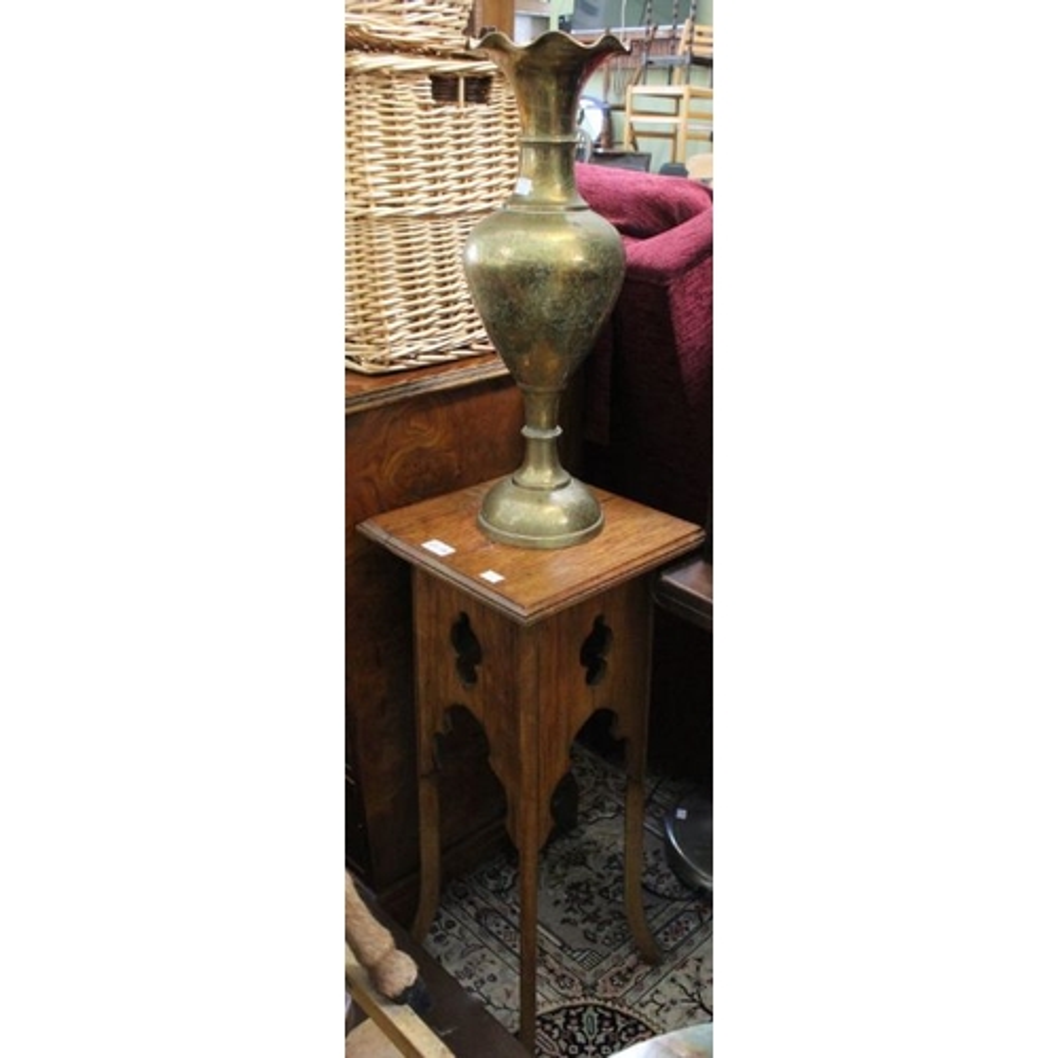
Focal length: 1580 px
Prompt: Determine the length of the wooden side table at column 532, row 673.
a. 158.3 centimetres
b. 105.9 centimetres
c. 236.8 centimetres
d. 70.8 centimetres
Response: d. 70.8 centimetres

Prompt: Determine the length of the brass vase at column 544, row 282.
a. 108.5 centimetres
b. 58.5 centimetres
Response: b. 58.5 centimetres

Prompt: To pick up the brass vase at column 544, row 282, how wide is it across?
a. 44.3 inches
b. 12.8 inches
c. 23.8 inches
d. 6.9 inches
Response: d. 6.9 inches

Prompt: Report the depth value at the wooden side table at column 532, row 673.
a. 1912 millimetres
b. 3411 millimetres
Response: a. 1912 millimetres

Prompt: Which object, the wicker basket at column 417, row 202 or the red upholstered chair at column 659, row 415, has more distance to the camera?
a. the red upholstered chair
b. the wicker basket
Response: a. the red upholstered chair

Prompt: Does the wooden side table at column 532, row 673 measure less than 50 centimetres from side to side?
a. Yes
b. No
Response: a. Yes

